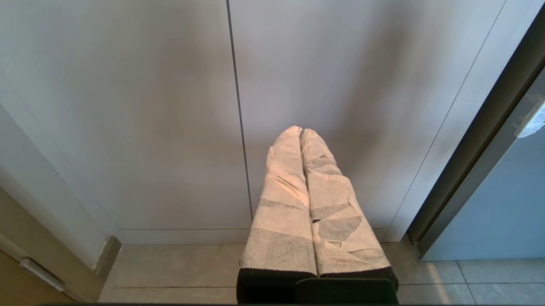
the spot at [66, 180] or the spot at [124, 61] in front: spot at [124, 61]
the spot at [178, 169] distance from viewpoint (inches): 28.1
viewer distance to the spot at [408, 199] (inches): 34.2
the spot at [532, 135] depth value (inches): 23.1
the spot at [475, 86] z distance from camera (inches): 23.6
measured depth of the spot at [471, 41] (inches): 20.9
